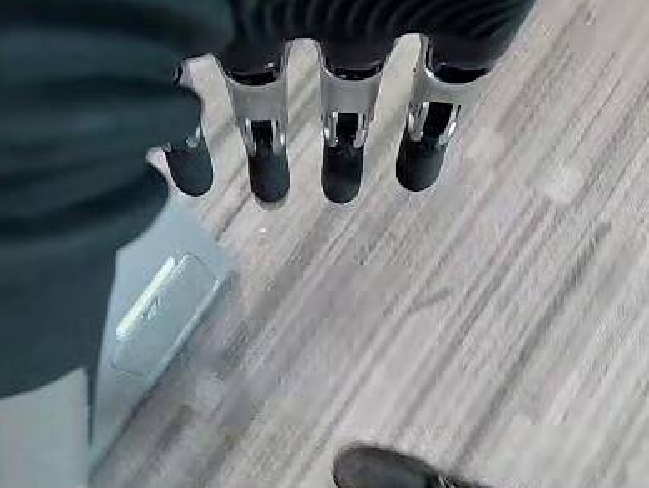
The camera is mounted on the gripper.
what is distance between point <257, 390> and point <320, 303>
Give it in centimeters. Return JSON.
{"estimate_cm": 12.3}

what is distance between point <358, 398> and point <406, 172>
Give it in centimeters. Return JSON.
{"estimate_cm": 41.7}

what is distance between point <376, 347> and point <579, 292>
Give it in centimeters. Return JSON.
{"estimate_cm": 22.9}

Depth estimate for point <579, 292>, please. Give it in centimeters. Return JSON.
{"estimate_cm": 58.7}

